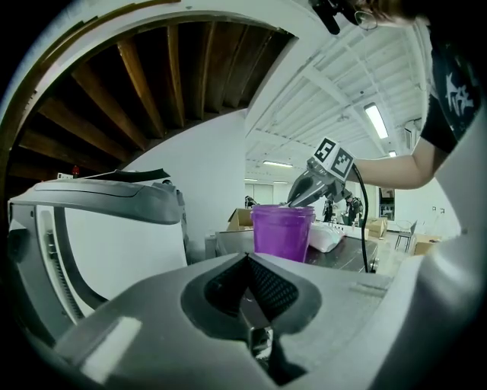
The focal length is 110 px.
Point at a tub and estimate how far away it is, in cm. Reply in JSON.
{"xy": [281, 232], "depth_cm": 22.9}
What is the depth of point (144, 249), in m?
0.19
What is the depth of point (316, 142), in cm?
262.0
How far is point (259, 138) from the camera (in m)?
2.44
